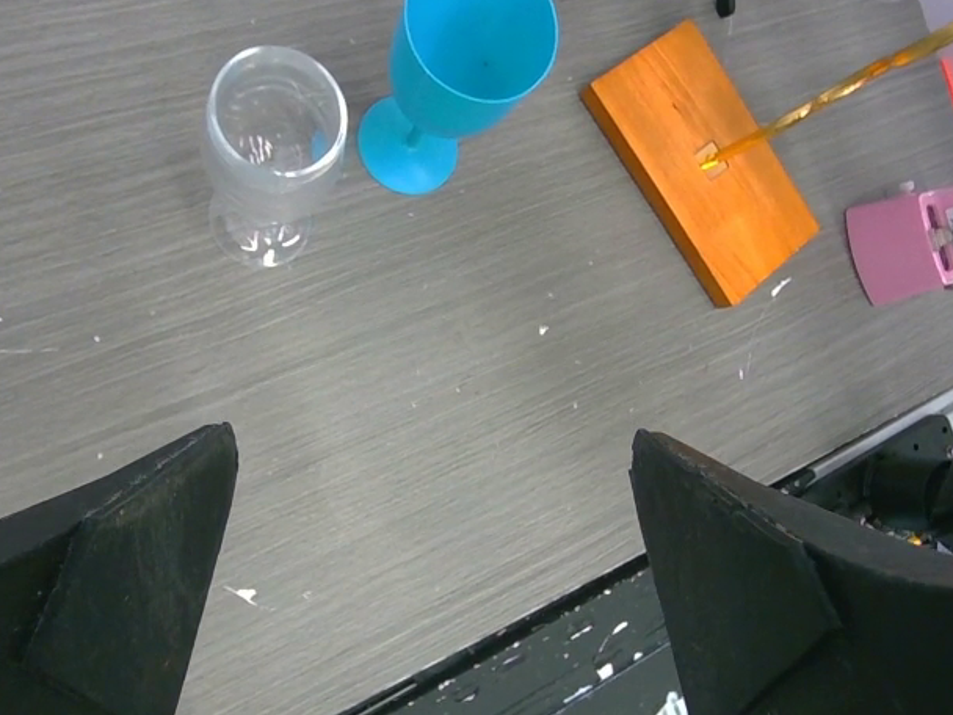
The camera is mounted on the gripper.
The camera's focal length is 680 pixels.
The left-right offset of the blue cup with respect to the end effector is 2.5 cm to the right.
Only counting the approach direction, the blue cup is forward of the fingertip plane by 31.7 cm.
